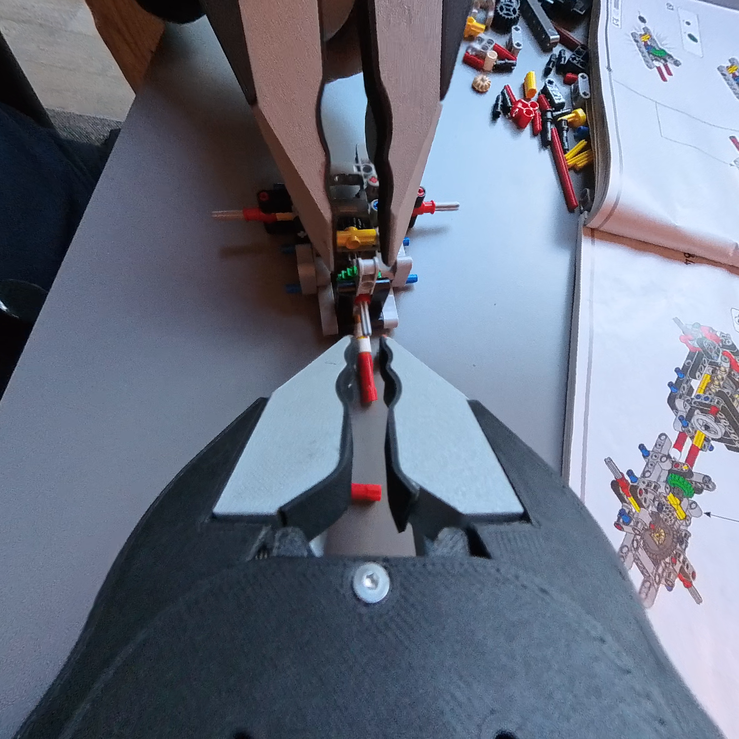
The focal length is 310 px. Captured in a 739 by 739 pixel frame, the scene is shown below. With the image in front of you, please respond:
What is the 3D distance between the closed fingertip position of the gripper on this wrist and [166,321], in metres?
0.107

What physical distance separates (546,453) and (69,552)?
0.227 meters

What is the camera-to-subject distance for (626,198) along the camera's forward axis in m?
0.181

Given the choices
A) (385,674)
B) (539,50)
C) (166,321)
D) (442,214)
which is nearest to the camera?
(385,674)

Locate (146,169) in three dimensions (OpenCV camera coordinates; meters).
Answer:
(-0.131, -0.118, 0.183)

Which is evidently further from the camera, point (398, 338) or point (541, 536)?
point (398, 338)

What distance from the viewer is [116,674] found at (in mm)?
41

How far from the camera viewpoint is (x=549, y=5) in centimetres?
24.2

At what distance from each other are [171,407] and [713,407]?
0.288 metres

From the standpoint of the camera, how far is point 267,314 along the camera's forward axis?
0.168 meters

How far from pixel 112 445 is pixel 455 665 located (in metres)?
0.168

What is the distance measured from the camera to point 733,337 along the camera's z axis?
18.3 centimetres

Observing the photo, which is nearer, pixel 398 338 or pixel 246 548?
pixel 246 548

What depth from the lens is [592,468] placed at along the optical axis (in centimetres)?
15.9

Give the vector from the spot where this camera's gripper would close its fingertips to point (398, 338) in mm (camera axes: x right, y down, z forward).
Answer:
(17, -3, 19)

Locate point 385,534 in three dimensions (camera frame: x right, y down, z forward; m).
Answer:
(0.007, 0.078, 0.146)

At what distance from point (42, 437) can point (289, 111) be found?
17.7cm

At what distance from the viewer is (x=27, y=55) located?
1.047 meters

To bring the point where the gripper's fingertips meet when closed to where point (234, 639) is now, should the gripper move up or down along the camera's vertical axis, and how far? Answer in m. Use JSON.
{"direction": "down", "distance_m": 0.052}

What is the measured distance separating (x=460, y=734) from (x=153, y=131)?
0.924 ft

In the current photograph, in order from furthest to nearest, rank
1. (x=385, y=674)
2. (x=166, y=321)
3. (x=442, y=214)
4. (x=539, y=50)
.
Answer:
(x=539, y=50) > (x=442, y=214) > (x=166, y=321) > (x=385, y=674)

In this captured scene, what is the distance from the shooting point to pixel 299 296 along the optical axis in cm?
17.2

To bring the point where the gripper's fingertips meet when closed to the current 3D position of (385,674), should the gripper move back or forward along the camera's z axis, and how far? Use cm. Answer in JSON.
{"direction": "back", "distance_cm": 11.2}

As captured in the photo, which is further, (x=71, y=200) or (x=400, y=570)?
(x=71, y=200)

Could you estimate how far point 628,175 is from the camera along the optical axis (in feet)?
0.606

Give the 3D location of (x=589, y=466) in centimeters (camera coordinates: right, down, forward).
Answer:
(11.3, 5.0, 15.9)

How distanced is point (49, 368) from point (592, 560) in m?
0.221
